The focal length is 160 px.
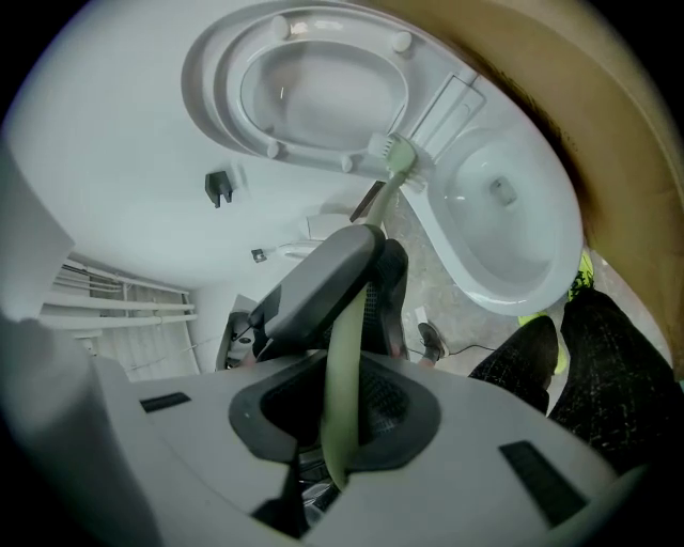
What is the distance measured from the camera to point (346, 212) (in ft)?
4.950

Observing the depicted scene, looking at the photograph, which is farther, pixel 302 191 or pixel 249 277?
pixel 249 277

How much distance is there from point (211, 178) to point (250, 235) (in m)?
0.825

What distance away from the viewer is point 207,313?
8.408 ft

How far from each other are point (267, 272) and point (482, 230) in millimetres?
2902

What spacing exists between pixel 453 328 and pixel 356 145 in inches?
44.21

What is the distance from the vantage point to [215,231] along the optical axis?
1.163 meters

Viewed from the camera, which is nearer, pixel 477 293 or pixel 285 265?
pixel 477 293

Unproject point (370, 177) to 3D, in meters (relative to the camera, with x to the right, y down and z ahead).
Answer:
(0.093, -0.306, 0.471)

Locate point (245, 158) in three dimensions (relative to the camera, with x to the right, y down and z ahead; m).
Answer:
(-0.487, -0.580, 0.645)

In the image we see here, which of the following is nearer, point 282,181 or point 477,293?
point 477,293

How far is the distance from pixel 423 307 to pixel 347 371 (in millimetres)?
1222

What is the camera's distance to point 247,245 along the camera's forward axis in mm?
1591

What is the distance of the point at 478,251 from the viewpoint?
41.6 centimetres

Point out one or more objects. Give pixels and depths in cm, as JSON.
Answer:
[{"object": "handle", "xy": [345, 352], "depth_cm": 8.9}]

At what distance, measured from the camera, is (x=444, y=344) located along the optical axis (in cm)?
98.5

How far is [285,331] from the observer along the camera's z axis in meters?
0.086

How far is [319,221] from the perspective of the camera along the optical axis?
113.7 centimetres
